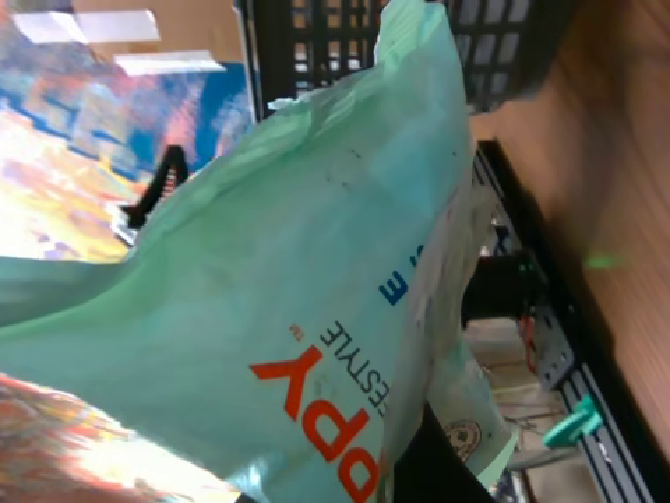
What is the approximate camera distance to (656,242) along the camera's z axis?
0.300 meters

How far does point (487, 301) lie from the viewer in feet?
1.379

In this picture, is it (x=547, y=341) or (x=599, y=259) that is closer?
(x=599, y=259)

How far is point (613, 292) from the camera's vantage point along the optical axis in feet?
1.136

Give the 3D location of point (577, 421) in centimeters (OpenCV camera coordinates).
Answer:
(19.4, 13.6, 35.5)

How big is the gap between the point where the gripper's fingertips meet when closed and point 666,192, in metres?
0.301

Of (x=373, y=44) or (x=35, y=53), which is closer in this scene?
(x=373, y=44)

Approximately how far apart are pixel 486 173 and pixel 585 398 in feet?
0.913

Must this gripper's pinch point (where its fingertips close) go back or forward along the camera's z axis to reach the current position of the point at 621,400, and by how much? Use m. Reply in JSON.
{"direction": "forward", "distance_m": 0.241}

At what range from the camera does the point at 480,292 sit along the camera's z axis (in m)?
0.421

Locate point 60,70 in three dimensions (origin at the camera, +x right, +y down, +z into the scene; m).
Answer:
(-0.513, -0.339, 0.855)

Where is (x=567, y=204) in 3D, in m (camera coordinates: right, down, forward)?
(0.212, -0.043, 0.405)

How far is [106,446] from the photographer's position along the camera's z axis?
235.3 centimetres

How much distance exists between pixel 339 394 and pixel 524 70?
436mm

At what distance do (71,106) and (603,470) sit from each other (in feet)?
3.400

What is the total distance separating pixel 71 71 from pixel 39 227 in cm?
47.6

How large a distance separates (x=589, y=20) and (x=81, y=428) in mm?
2526

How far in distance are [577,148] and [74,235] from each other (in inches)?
47.07

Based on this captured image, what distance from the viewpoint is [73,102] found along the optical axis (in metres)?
0.906

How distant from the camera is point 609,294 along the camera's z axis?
0.352m

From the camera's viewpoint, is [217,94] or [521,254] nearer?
[521,254]

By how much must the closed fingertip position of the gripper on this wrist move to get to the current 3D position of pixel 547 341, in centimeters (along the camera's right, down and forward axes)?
(19.2, 4.8, 31.2)

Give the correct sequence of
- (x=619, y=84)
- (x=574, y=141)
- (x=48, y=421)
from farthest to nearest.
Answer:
(x=48, y=421)
(x=574, y=141)
(x=619, y=84)

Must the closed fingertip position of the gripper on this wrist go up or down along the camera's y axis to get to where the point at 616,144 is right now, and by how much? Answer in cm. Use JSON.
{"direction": "up", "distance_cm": 11.6}

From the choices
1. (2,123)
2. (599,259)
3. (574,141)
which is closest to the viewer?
(599,259)

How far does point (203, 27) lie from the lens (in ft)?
2.601

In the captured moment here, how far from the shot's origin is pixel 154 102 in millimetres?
908
